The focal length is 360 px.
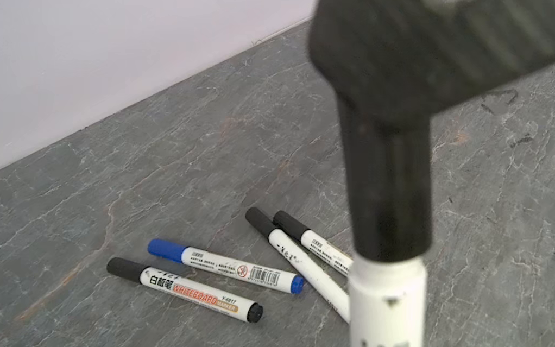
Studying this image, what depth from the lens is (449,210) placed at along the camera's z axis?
29.4 cm

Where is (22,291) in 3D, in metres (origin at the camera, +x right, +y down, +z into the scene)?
(-0.201, 0.092, 0.366)

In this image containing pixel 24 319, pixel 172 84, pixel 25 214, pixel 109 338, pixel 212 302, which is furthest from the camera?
pixel 172 84

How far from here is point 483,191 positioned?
29.7 centimetres

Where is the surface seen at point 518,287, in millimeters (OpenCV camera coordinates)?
(180, 81, 238)

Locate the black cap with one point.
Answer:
(389, 201)

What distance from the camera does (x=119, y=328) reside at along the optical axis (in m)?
0.317

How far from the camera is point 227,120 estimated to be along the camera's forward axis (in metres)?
0.446

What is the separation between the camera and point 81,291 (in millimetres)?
349

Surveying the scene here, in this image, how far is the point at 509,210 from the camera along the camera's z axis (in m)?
0.277

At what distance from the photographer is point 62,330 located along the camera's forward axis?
1.084 feet

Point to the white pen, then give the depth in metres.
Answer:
[388,320], 0.058 metres

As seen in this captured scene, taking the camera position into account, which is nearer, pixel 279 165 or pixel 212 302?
pixel 212 302

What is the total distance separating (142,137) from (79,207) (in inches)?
3.58

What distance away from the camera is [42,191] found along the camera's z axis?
44.1cm

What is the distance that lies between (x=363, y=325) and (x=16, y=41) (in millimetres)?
498

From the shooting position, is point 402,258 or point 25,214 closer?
point 402,258

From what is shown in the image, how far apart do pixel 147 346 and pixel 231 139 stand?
202mm

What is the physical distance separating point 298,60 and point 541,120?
0.301 m
